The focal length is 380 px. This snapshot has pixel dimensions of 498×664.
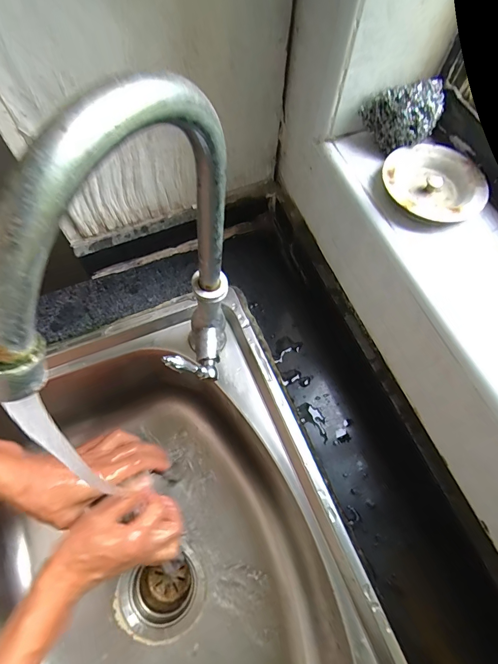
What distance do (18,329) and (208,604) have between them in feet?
1.609

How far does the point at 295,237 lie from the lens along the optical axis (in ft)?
1.461

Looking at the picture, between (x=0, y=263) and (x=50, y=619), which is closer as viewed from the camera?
(x=0, y=263)

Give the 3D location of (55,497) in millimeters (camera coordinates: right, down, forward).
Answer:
(-204, 175, 396)

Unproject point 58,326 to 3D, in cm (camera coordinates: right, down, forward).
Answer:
(-21.6, -0.6, 42.7)

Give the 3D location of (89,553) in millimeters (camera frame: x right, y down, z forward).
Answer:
(-158, 219, 372)

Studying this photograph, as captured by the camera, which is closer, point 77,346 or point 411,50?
point 411,50

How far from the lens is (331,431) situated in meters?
0.388

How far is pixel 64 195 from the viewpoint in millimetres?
118

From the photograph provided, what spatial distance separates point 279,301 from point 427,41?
26.7 cm

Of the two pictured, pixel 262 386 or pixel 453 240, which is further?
pixel 262 386

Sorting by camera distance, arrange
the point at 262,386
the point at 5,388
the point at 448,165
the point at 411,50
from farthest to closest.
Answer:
the point at 262,386
the point at 448,165
the point at 411,50
the point at 5,388

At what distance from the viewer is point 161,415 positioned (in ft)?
1.800

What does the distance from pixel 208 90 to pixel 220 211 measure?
16.7 cm

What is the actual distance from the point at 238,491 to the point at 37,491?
0.850 feet

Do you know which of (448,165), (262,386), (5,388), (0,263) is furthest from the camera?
(262,386)

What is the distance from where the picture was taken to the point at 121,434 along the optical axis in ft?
1.553

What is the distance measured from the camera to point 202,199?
23.0cm

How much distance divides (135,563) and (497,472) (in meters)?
0.348

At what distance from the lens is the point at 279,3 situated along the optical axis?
0.291 m

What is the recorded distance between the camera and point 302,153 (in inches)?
14.81

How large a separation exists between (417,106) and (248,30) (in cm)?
14.9

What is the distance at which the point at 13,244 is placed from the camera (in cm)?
11.1
